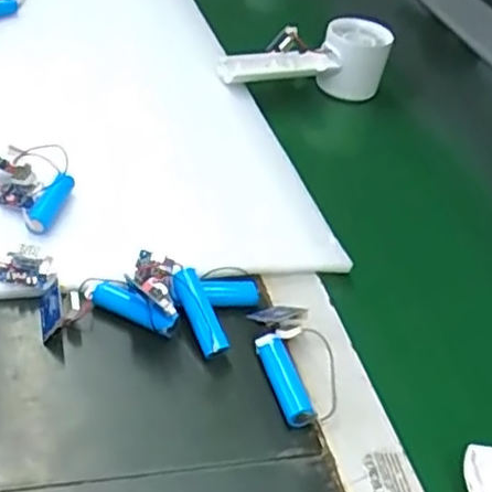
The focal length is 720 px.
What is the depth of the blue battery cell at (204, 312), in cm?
38.4
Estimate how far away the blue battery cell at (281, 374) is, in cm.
37.0
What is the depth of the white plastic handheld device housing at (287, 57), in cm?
64.3
